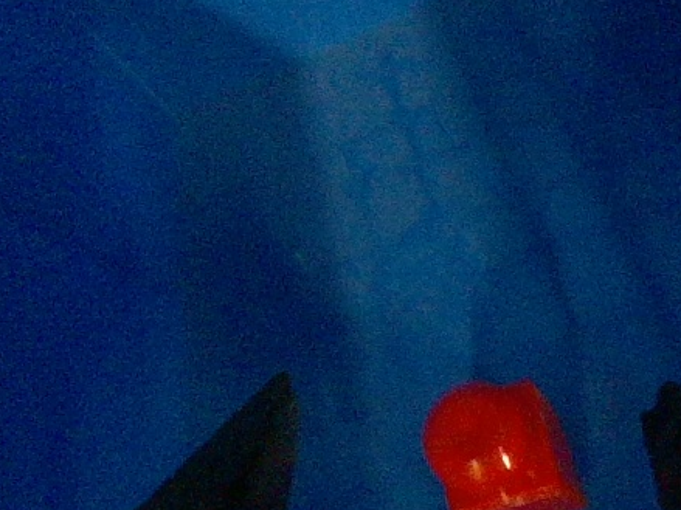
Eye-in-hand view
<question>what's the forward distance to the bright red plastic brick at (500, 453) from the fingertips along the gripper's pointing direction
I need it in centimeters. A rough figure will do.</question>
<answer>About 3 centimeters.</answer>
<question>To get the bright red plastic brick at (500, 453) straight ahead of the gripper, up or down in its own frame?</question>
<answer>Down.</answer>
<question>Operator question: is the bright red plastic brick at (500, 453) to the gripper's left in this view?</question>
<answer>No.</answer>
